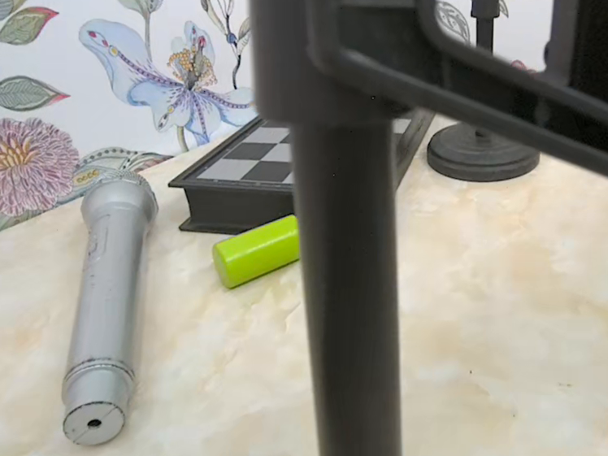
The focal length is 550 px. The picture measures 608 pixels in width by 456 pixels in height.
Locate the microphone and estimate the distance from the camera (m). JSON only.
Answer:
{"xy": [104, 297], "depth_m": 0.359}

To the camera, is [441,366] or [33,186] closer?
[441,366]

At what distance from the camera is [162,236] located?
0.477 m

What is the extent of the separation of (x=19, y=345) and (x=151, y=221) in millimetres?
119

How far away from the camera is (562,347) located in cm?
29.7

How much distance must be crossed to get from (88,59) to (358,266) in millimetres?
560

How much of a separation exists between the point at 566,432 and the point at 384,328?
0.213 metres

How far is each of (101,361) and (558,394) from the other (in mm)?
234

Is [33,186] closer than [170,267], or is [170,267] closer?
[170,267]

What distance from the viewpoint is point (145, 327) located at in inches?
15.05

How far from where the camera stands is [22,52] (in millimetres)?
541

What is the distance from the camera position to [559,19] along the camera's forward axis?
88mm

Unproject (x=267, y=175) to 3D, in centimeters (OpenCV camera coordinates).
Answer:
(-2.4, -4.0, 45.5)

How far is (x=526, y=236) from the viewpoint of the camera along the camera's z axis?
394 millimetres

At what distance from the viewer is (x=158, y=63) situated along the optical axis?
0.634 metres

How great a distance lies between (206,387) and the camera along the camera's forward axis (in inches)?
12.88

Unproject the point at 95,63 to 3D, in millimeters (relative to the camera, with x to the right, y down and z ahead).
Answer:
(-188, -149, 587)

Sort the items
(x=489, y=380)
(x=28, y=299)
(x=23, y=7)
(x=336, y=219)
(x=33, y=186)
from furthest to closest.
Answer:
(x=33, y=186), (x=23, y=7), (x=28, y=299), (x=489, y=380), (x=336, y=219)
